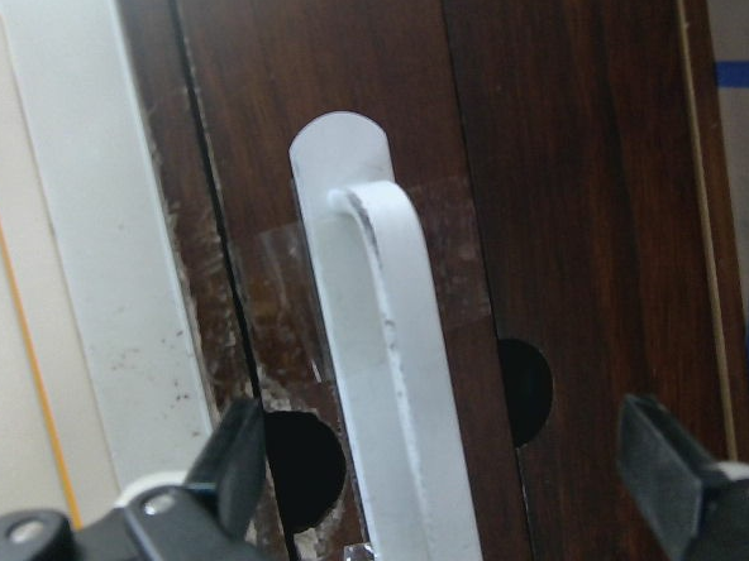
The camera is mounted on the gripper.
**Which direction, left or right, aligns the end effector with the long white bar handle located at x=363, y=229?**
left

